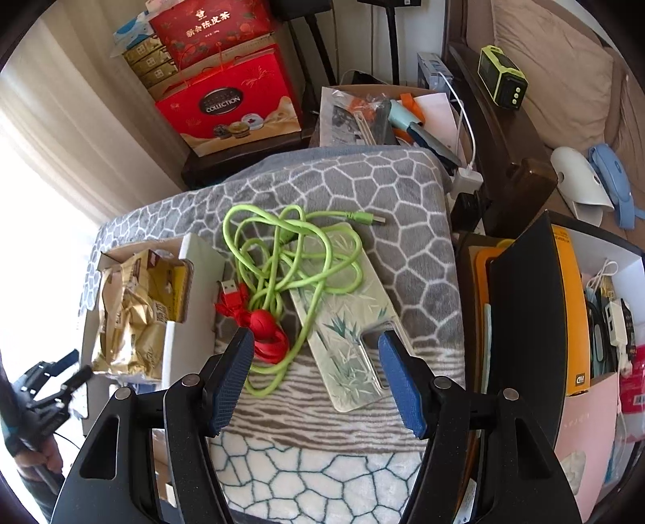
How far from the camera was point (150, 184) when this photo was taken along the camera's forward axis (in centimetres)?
53.8

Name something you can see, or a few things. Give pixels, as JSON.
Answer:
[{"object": "green cable", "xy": [282, 250]}, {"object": "clear bamboo-printed board", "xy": [351, 323]}, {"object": "red cable", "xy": [262, 327]}]

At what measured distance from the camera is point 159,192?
575mm

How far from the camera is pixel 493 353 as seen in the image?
0.196 metres

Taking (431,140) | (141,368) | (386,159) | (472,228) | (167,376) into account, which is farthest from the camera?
(431,140)

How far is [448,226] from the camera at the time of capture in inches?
8.89

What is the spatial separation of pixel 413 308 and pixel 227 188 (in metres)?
0.261

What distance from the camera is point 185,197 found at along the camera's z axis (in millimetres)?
310

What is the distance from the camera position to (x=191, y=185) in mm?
679

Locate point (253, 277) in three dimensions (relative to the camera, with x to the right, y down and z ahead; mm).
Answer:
(-61, 9, 233)

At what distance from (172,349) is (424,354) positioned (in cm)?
20.3

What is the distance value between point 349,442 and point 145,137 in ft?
2.572

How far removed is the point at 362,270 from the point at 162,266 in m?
0.204

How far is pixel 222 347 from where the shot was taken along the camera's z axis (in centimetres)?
22.2

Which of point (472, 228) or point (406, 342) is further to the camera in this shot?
point (472, 228)

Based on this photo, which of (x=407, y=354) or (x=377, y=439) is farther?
(x=377, y=439)

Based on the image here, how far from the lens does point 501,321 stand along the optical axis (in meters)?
0.193

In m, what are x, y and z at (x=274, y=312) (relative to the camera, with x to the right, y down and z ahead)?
(-0.037, 0.039, 0.213)
